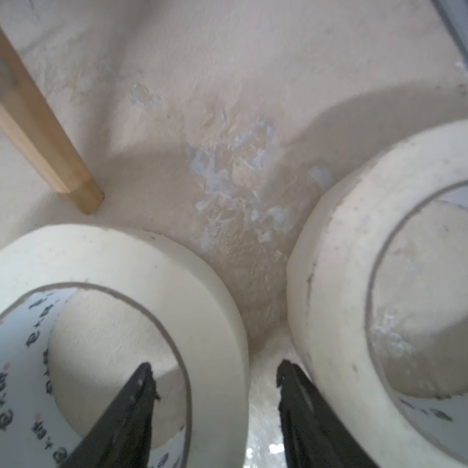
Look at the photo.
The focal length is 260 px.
Question: Compute the x-y correction (tool frame, no approach) needed to point the gripper at the removed roll @ (91, 261). (Unit: cm) Round it. Number only. Positive means right and down.
Answer: (-4, -4)

Question: How far is the removed roll @ (91, 261) from me, looking through this camera in cm? Round it. Number only.
Answer: 9

